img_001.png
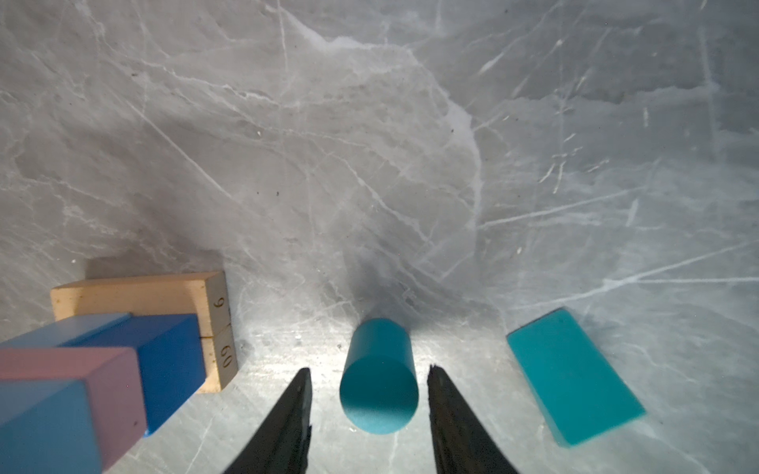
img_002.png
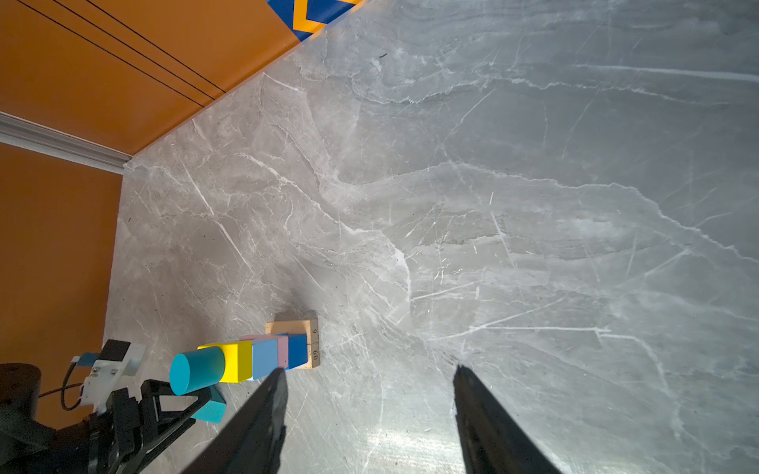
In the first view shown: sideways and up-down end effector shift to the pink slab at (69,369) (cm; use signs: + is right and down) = [-8, -2]
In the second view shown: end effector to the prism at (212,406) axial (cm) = 17
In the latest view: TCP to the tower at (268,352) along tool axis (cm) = 12
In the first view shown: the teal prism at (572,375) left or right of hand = right
